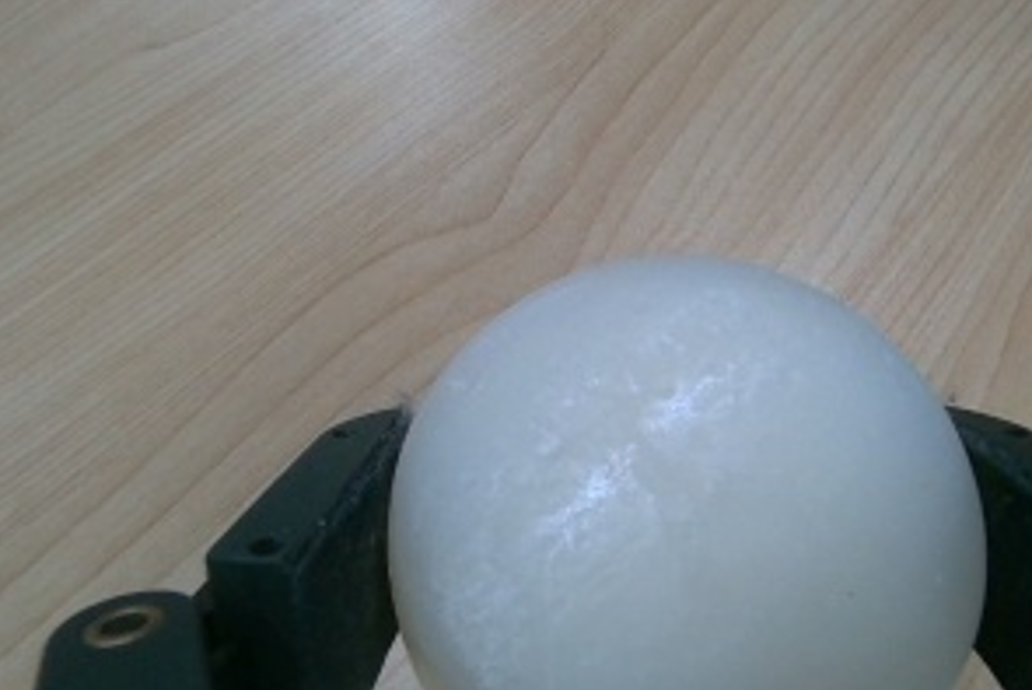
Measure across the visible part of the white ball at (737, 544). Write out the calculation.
True span ≈ 5.9 cm
Endpoints: (393, 544), (981, 544)
Span in pixels = 981 - 393 = 588 px
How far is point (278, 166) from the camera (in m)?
0.18
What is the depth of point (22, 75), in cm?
19.7
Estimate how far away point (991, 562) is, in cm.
8.5
